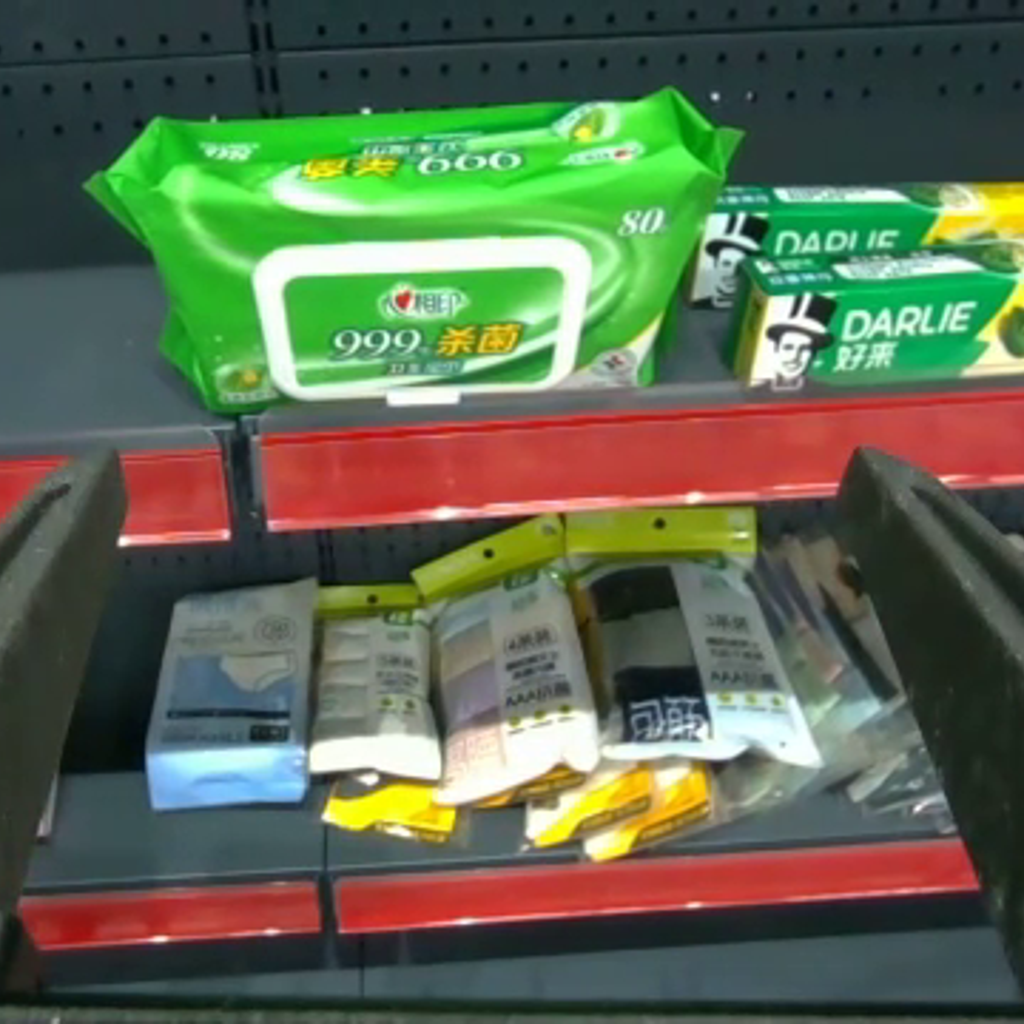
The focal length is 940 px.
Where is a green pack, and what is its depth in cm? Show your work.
Position in the image: (425, 254)
Edges: (159, 268), (699, 238)
Size in pixels = sqrt((699 - 159)**2 + (268 - 238)**2) = 541 px
True size ~ 18.6 cm
Depth = focal length * true size / size in pixels = 940 * 18.6 / 541 = 32.3 cm
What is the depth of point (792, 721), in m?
0.632
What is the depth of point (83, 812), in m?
0.716
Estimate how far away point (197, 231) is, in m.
0.311
